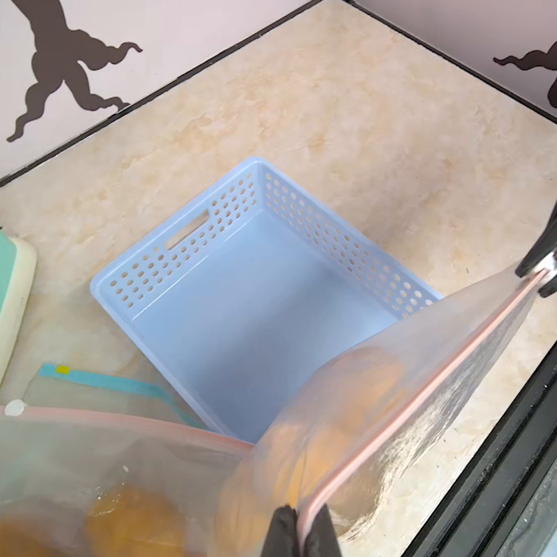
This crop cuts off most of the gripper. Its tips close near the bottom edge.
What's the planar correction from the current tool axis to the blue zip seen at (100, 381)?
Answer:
left by 22.2 centimetres; down by 17.2 centimetres
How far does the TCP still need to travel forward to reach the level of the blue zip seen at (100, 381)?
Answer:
29.4 centimetres
